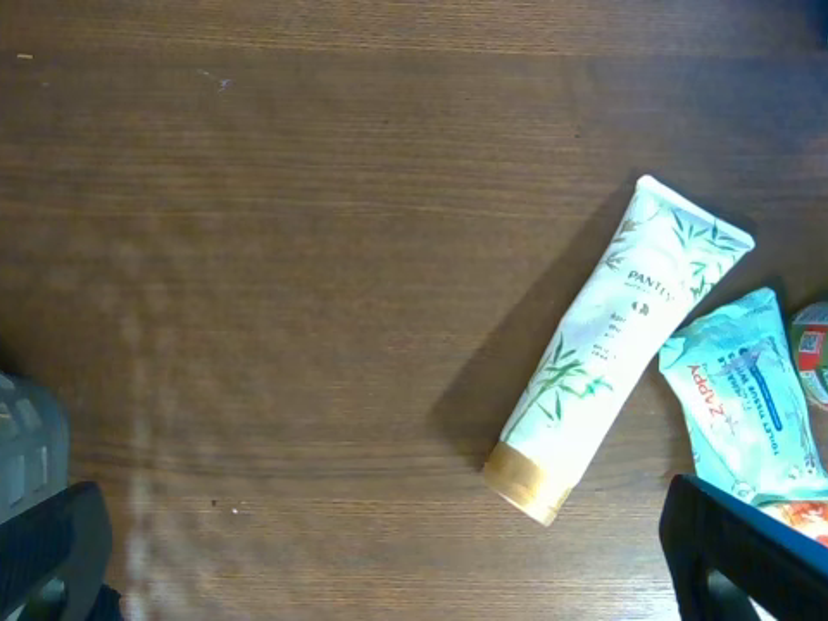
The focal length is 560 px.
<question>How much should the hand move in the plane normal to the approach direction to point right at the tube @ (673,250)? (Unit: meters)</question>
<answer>0.167 meters to the right and 0.040 meters down</answer>
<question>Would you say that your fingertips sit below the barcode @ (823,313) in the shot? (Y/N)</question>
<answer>Y</answer>
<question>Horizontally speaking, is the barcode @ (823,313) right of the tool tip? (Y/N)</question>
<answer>Y</answer>
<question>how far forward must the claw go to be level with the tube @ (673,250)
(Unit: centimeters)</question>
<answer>24.0 centimeters</answer>
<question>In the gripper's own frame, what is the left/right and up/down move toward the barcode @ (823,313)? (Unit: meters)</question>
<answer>0.254 meters to the right and 0.071 meters down</answer>
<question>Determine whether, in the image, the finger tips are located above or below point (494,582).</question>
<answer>above</answer>
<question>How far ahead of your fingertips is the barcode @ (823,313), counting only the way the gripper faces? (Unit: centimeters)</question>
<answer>22.1 centimeters</answer>
